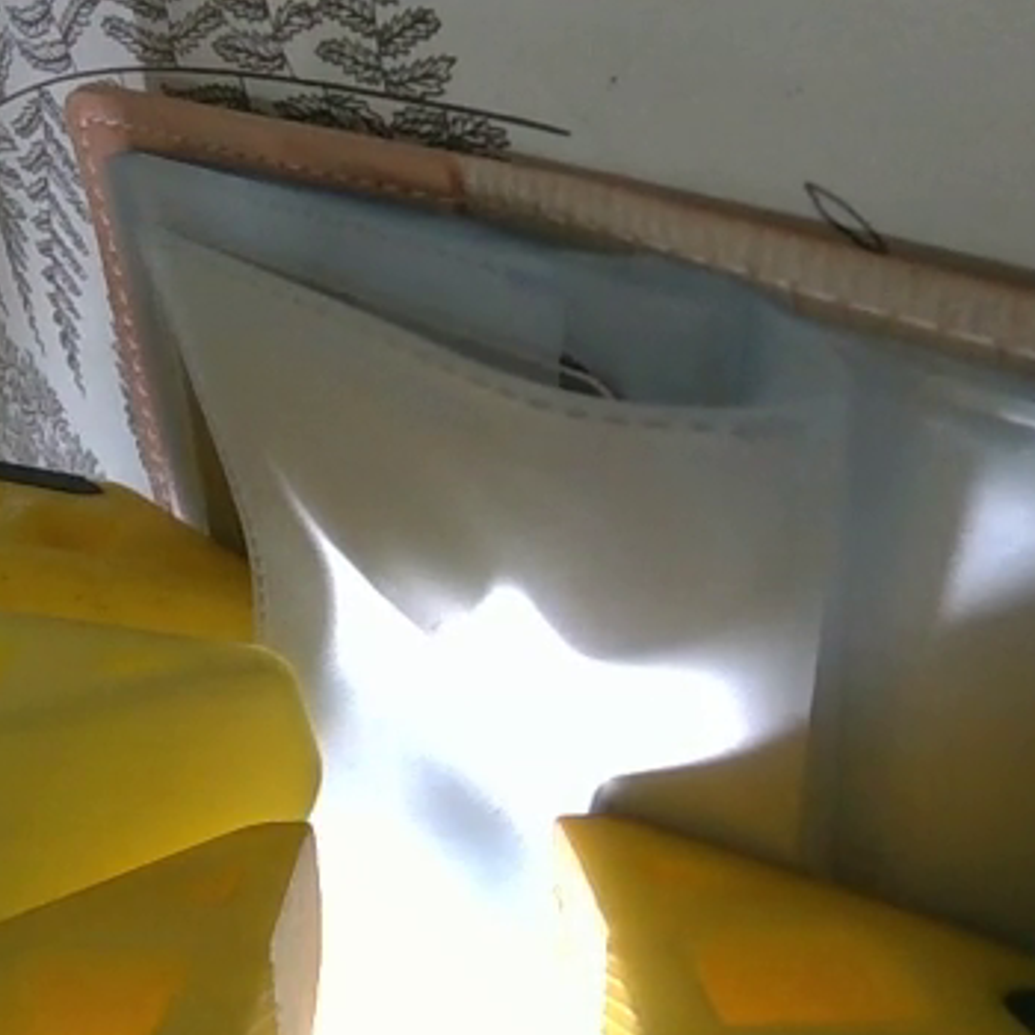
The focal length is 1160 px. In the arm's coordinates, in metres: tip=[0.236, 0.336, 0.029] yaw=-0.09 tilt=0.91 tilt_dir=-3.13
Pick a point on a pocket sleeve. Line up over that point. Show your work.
Pocket sleeve: at (477, 584)
Going straight down, the gripper lands at: (555, 796)
Gap right in the picture ~ -0.010 m
Gap up in the picture ~ 0.018 m
Picture right, in the arm's axes = (cos(yaw), sin(yaw)) = (cos(-0.09), sin(-0.09)) = (0.996, -0.090)
Picture up, in the arm's axes = (-sin(yaw), cos(yaw)) = (0.090, 0.996)
Move = gap right * picture right + gap up * picture up = -0.010 * (0.996, -0.090) + 0.018 * (0.090, 0.996) = (-0.008, 0.019) m
New position = tip + move = (0.236, 0.336) + (-0.008, 0.019) = (0.228, 0.355) m
Length of the move = sqrt((-0.008)**2 + 0.019**2) = 0.021 m
Lined up already (within 0.02 m)? 0.021 >= 0.02, so no
